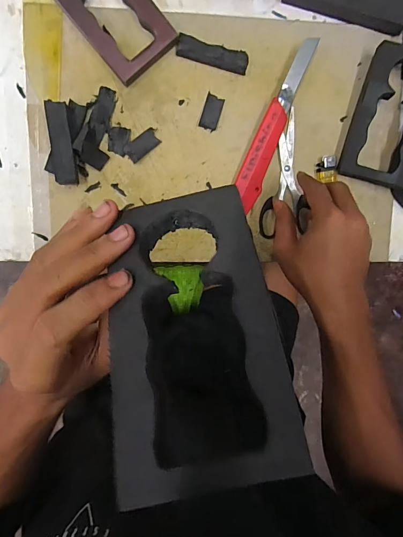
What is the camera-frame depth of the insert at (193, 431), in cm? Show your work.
Edge pixels: (157, 201), (217, 491)
Physical size parallel to the image plane ≈ 14.5 cm
Size in pixels = √((217 - 157)² + (491 - 201)²) = 296 px
Focal length ≈ 340 px
Distance = focal length · physical size / size in pixels = 340 · 14.5 / 296 = 16.7 cm
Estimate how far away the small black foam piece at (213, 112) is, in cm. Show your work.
Edge pixels: (216, 96), (205, 130)
Physical size parallel to the image plane ≈ 4.1 cm
Size in pixels = √((216 - 205)² + (130 - 96)²) = 36 px
Distance = focal length · physical size / size in pixels = 340 · 4.1 / 36 = 38.7 cm
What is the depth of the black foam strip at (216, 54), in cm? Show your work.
Edge pixels: (176, 44), (248, 65)
Physical size parallel to the image plane ≈ 8.4 cm
Size in pixels = √((248 - 176)² + (65 - 44)²) = 75 px
Distance = focal length · physical size / size in pixels = 340 · 8.4 / 75 = 38.1 cm
